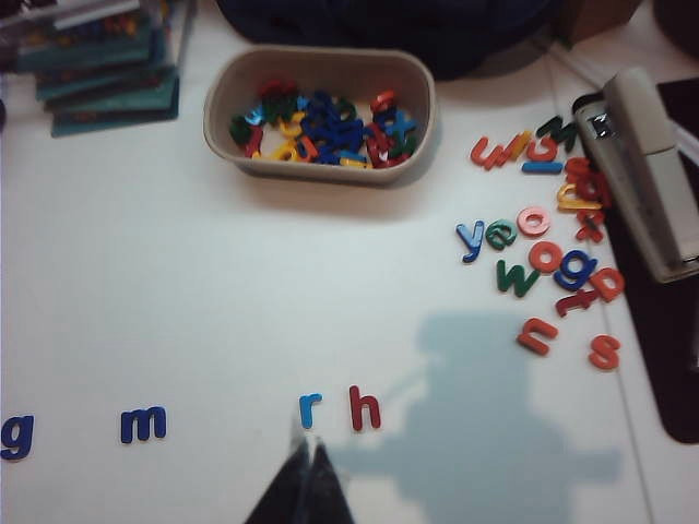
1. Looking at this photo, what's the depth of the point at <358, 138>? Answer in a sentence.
The point at <358, 138> is at a depth of 433 mm.
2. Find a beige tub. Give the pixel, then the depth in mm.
<317, 115>, 444 mm
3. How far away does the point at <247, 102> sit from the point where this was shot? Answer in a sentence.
The distance between the camera and the point at <247, 102> comes out to 453 mm.
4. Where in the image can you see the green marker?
The camera can't see the green marker from here.
